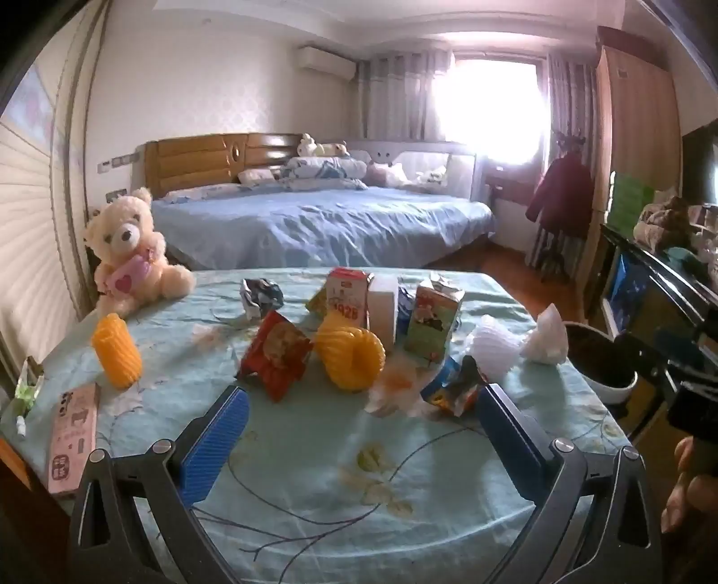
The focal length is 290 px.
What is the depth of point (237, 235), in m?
0.734
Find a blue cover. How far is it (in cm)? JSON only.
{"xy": [377, 226], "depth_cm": 87.6}
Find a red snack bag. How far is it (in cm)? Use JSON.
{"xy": [278, 353], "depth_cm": 27.1}
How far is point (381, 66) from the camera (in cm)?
234.9
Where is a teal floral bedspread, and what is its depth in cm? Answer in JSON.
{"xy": [325, 491], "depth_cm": 17.9}
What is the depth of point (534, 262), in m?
2.222
